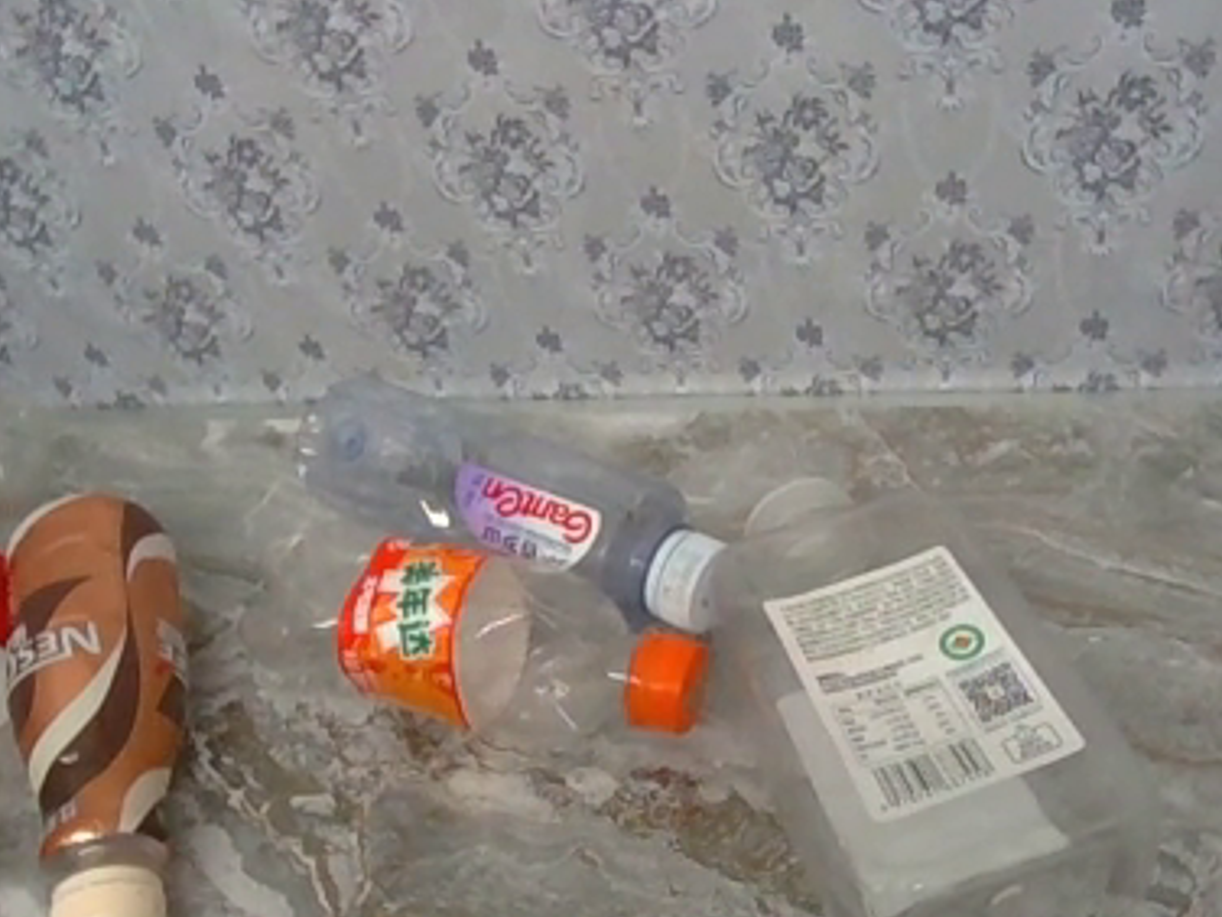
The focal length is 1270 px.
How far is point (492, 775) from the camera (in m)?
0.417
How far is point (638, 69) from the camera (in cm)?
47.4
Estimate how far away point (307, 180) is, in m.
0.531
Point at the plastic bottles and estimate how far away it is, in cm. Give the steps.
Pixel: (453, 642)
Edge pixels: (452, 724), (506, 560)
Apparent size = sqrt((506 - 452)^2 + (724 - 560)^2) = 173 px
Physical size: about 5.5 cm
Distance from the camera = focal length * physical size / apparent size = 1270 * 5.5 / 173 = 40.4 cm
